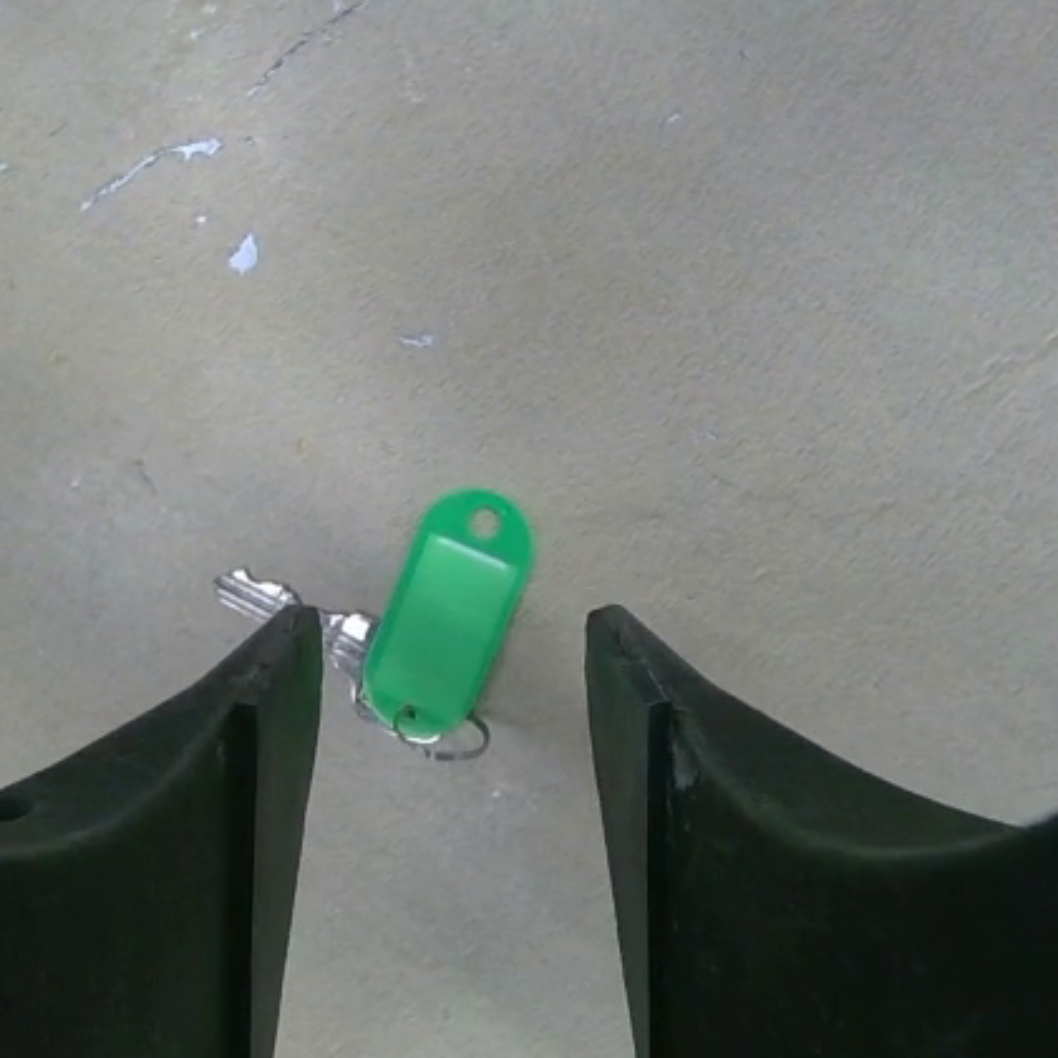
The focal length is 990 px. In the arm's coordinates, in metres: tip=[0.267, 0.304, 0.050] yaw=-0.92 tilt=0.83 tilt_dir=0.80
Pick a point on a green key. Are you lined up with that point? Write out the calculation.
Green key: pixel (434, 648)
Spot straight below the gripper: (485, 593)
Gap right in the image ≈ -0.010 m
Gap up in the image ≈ -0.011 m
Image right, in the arm's axes = (cos(yaw), sin(yaw)) = (cos(-0.92), sin(-0.92)) = (0.606, -0.796)
Image up, in the arm's axes = (-sin(yaw), cos(yaw)) = (0.796, 0.606)
Move = gap right × image right + gap up × image up = -0.010 × (0.606, -0.796) + (-0.011) × (0.796, 0.606) = (-0.015, 0.001) m
Goal = tip + move = (0.267, 0.304) + (-0.015, 0.001) = (0.252, 0.305) m
Length of the move = √((-0.015)² + 0.001²) = 0.015 m
Lined up (within 0.02 m)? 0.015 < 0.02, so yes
